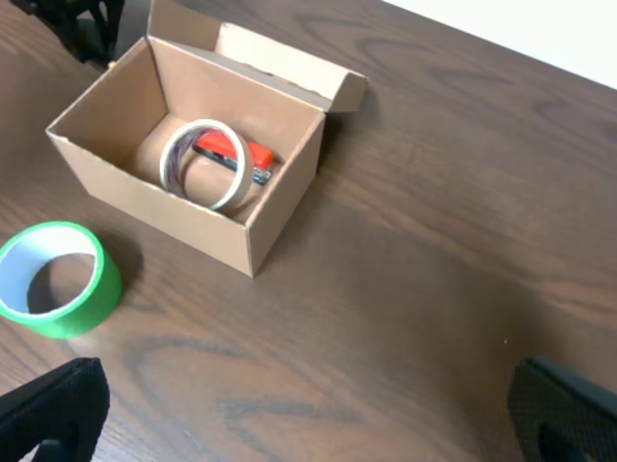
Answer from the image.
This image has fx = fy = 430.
From the camera's view, to sweep the white tape roll near (240, 185) away from the gripper, do you sweep to the right? Return JSON. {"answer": "no"}
Facing the same way as the lens, would the green tape roll near (51, 240) be off to your right or left? Return JSON. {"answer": "left"}
If the green tape roll near (51, 240) were moved to the opposite side of the gripper, would it then be to the left of the gripper from the camera's view? Return JSON. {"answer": "no"}
